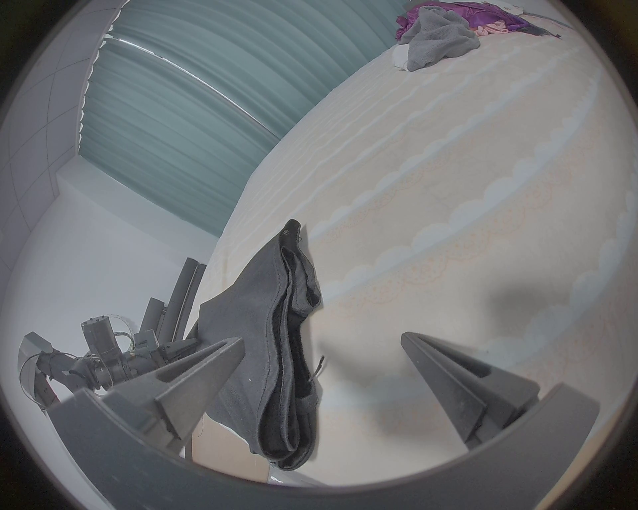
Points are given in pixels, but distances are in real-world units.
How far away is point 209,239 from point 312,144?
2.307m

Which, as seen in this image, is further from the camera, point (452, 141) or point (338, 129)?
point (338, 129)

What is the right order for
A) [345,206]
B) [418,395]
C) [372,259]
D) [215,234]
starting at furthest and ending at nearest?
1. [215,234]
2. [345,206]
3. [372,259]
4. [418,395]

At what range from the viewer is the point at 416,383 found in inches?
2.57

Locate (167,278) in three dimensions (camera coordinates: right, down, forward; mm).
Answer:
(-1961, 305, 1778)

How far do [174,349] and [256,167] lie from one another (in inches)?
67.22

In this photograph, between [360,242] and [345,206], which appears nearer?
[360,242]

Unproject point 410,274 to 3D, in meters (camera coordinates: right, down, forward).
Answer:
(0.055, 0.012, 0.096)

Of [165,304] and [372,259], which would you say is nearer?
[372,259]

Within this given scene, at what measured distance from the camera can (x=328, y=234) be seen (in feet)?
0.559

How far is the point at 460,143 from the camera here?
0.327 ft

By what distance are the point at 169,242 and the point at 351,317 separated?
7.957 ft

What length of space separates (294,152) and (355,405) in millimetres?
568

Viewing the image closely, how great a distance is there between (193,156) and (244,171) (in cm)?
56.6

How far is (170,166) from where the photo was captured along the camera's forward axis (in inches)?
53.57

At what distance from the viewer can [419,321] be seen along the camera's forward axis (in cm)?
8.0

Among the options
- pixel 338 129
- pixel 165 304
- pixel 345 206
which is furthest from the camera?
pixel 165 304

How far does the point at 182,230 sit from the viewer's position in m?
1.867

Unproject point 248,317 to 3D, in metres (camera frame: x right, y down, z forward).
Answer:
(-0.079, 0.070, 0.178)

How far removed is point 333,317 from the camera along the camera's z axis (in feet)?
0.394

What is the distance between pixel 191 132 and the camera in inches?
45.33

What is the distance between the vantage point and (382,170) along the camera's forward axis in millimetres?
155

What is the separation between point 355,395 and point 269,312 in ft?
0.315
